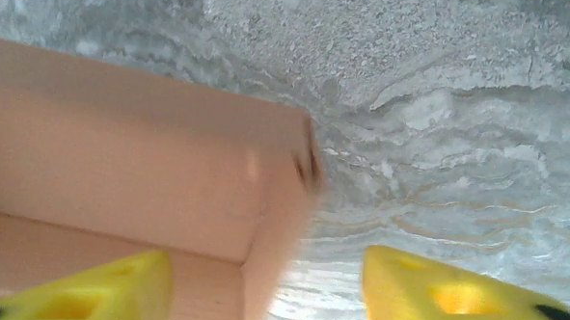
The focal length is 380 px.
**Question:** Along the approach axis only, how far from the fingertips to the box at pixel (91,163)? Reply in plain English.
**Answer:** The axial distance from the jaws to the box is 6.8 cm.

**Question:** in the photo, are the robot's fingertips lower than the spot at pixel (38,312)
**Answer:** No.

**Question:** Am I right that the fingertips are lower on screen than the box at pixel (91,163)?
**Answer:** Yes.

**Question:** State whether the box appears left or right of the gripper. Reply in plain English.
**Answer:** The box is positioned to the gripper's left.

